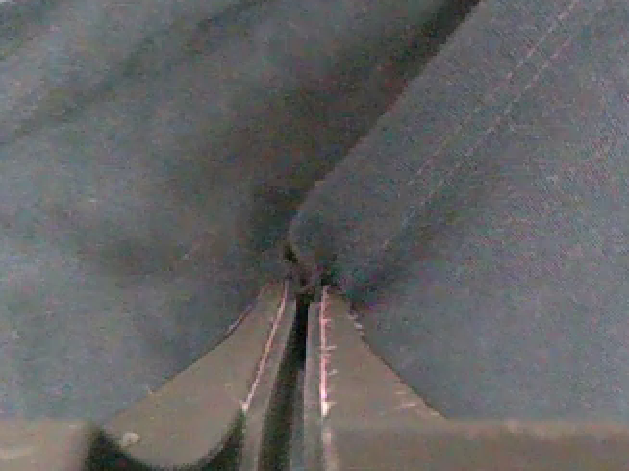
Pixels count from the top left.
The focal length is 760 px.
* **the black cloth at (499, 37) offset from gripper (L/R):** Right by 0.040 meters.
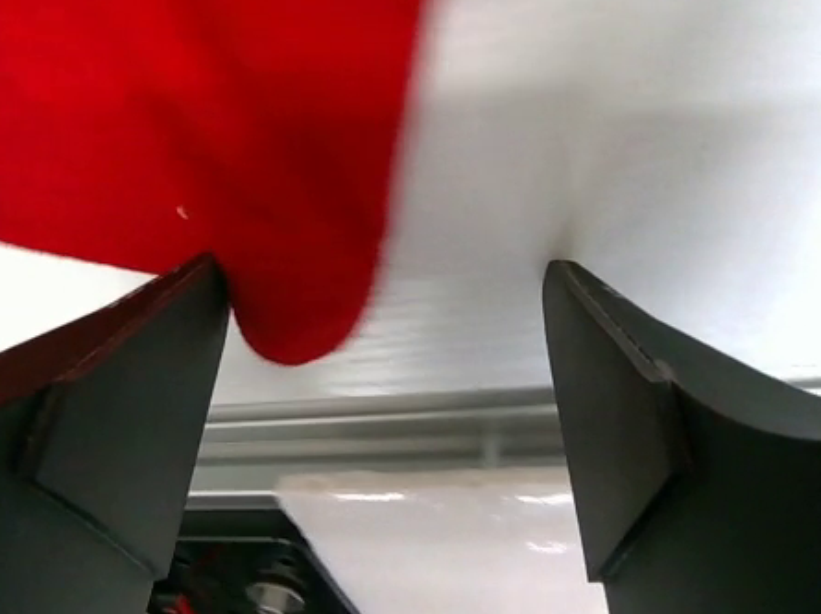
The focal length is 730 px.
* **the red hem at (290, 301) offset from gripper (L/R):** Left by 0.023 meters.
